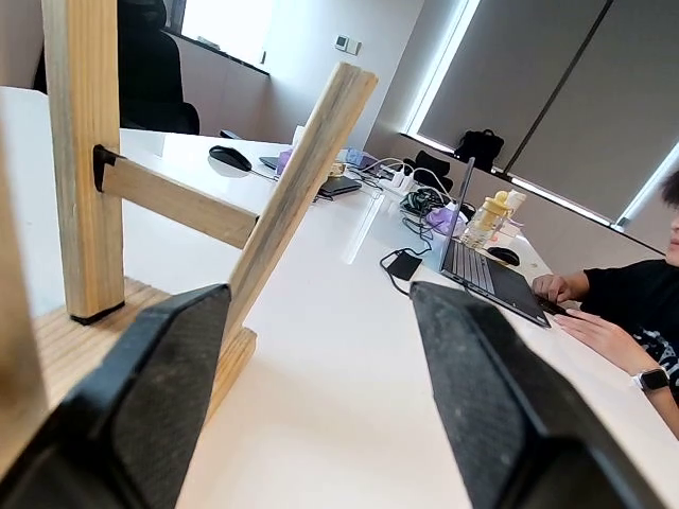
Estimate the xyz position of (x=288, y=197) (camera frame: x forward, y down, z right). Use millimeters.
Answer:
(158, -37, -23)

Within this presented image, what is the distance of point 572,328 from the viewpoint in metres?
0.615

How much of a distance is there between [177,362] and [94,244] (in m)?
0.178

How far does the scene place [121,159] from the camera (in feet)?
0.591

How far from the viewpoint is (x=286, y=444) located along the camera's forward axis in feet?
0.728

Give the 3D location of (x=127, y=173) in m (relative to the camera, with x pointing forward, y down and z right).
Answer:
(0.182, -0.056, -0.116)

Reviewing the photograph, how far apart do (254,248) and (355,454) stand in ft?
0.557

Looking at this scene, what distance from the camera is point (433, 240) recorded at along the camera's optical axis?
795 mm

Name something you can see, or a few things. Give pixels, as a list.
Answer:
- laptop (484, 276)

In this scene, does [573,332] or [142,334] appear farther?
[573,332]

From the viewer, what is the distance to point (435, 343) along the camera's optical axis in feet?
0.275

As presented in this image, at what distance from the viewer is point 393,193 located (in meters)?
1.001

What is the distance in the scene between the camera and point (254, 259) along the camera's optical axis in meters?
0.172

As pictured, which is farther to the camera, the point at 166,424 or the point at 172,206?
the point at 172,206

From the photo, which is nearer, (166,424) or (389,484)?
(166,424)

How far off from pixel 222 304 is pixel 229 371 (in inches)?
5.94

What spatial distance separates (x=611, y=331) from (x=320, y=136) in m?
0.696

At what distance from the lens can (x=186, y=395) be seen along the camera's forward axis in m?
0.073
